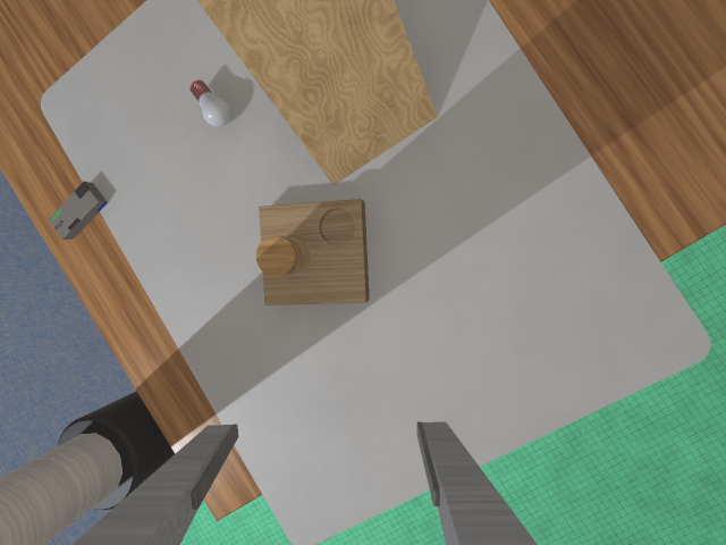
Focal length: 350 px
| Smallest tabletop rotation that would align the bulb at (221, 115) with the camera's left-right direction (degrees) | 52 degrees |
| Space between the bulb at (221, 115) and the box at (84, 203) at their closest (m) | 0.128 metres |
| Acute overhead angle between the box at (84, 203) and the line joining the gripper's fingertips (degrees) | 38 degrees |
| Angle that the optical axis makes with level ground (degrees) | 80 degrees |
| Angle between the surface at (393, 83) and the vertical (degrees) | 42 degrees |
